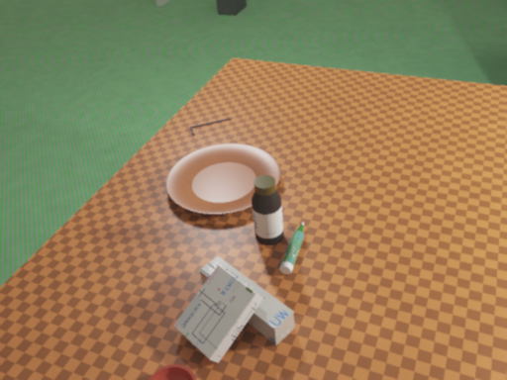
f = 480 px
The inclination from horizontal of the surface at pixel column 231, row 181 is 0°.
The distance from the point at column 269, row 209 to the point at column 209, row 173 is 22 centimetres.
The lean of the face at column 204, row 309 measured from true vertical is 62°.
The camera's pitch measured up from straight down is 51°.
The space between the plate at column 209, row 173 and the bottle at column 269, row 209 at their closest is 4 centimetres.
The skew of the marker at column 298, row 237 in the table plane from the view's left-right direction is 71°.
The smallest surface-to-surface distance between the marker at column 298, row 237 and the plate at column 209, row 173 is 8 centimetres.
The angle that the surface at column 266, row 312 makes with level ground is 0°.
